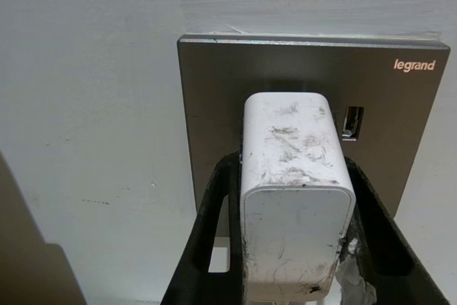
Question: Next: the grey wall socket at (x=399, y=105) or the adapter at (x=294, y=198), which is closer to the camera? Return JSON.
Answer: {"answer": "adapter"}

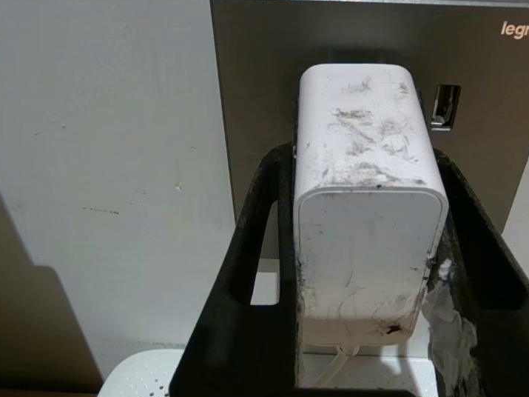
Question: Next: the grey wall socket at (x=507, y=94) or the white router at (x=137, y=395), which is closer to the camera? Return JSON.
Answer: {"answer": "grey wall socket"}

